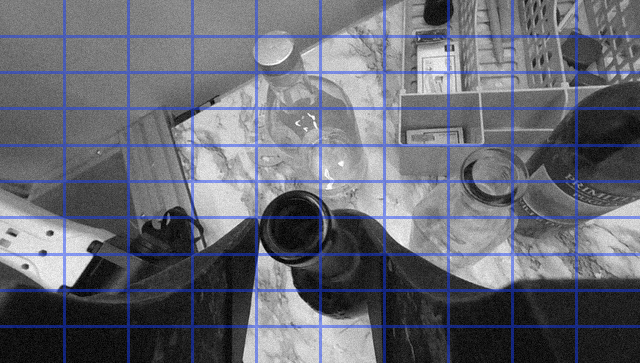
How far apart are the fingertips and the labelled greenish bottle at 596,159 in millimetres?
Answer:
About 192 millimeters.
